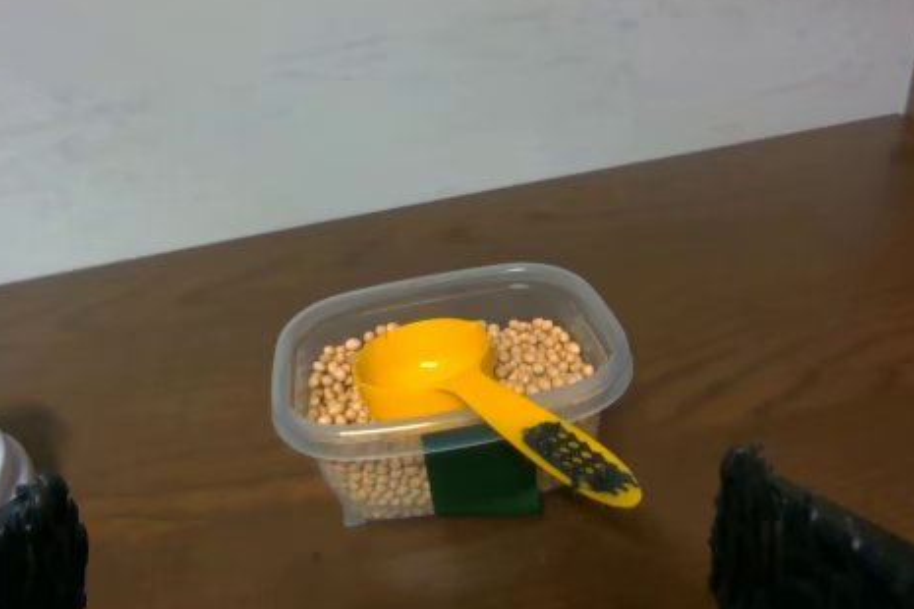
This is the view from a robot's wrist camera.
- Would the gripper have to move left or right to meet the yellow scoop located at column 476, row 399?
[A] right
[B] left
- A
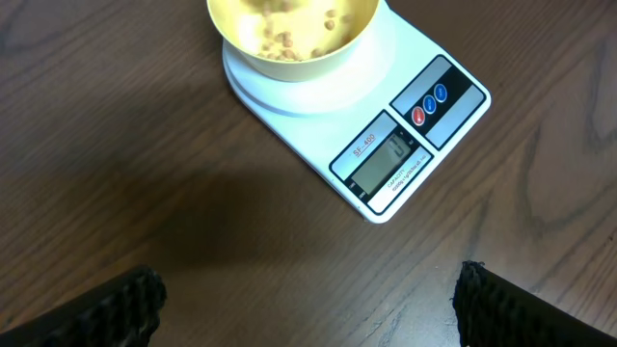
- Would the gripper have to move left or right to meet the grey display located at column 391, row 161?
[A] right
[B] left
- A
